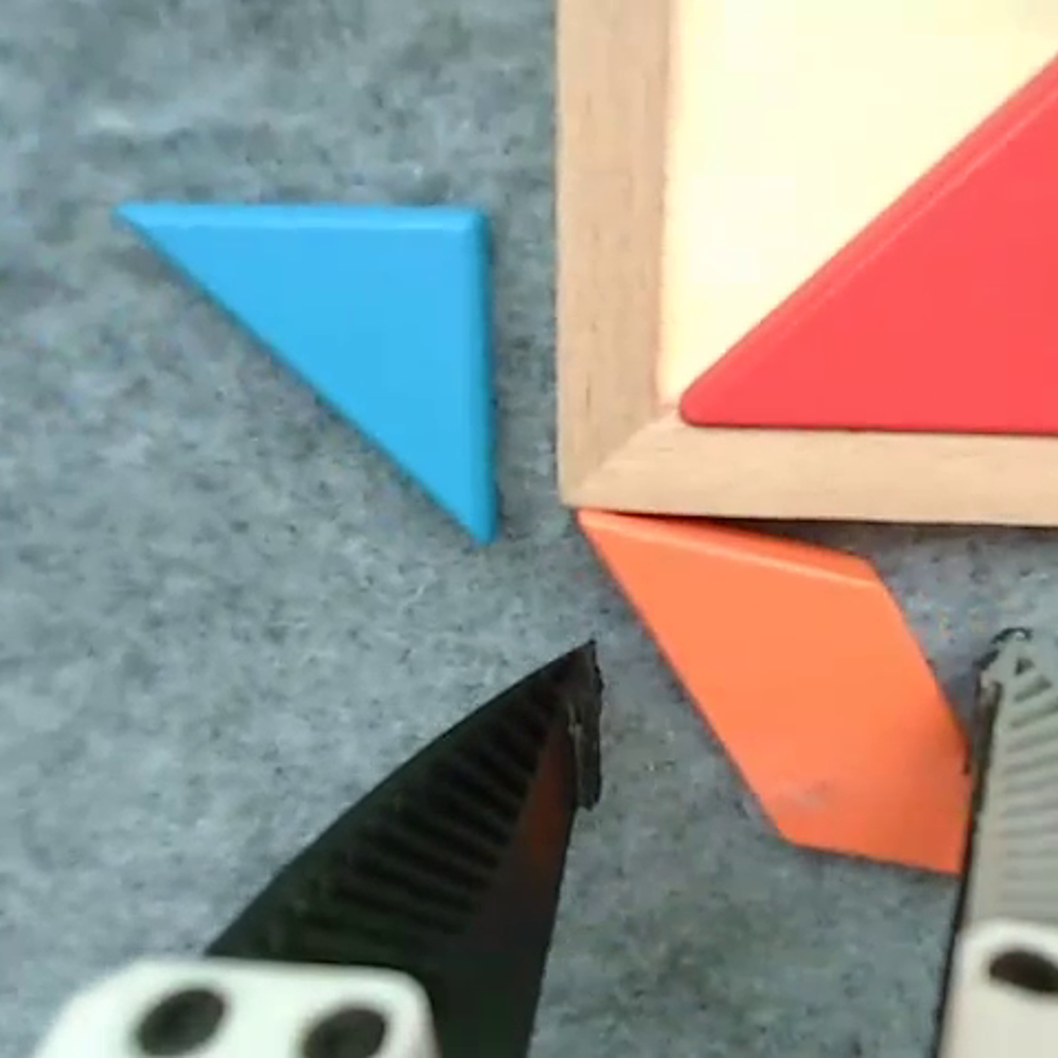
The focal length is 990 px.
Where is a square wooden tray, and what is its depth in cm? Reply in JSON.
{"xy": [609, 263], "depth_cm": 9.6}
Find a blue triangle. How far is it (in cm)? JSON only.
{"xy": [358, 329], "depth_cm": 9.8}
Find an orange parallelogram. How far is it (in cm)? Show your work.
Pixel: (801, 675)
Endpoints: (710, 727), (898, 609)
Size in the image = √((898 − 710)² + (727 − 609)²) = 222 px
True size ≈ 2.6 cm
Depth = focal length × true size ÷ size in the image = 990 × 2.6 ÷ 222 = 11.6 cm
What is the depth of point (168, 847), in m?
0.133
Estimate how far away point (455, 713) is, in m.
0.125
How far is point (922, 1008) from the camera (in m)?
0.142
